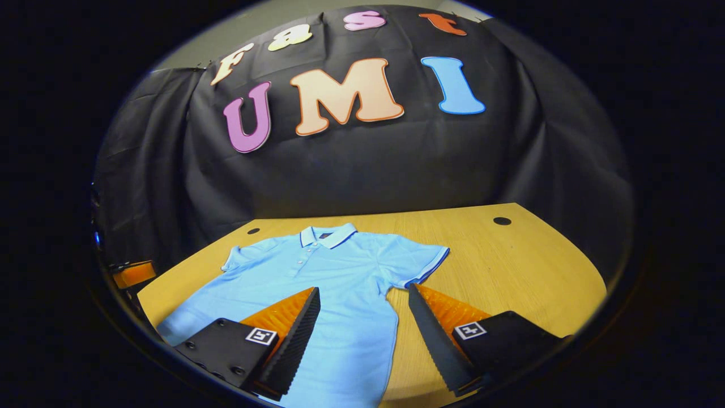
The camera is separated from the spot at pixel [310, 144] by twenty-two inches.
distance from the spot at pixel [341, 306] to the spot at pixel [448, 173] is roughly twenty-one inches
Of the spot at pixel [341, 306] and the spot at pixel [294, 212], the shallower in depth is the spot at pixel [341, 306].
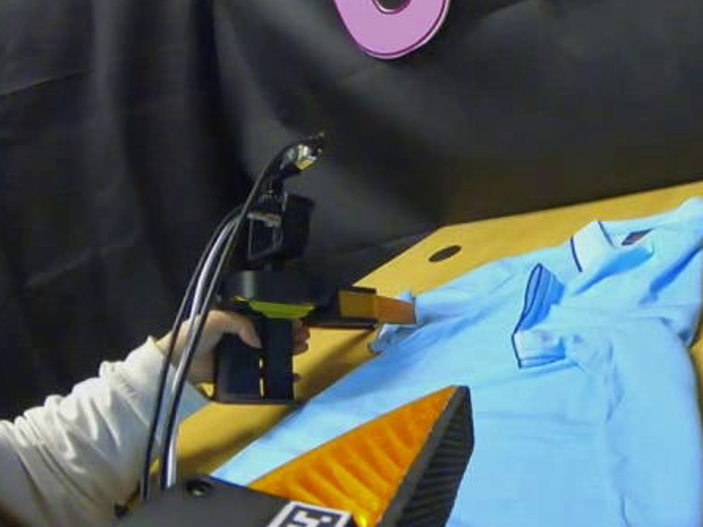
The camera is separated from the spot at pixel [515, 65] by twenty-five inches.
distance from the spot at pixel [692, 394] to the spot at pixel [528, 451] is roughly four inches
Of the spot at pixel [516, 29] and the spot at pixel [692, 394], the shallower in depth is the spot at pixel [692, 394].
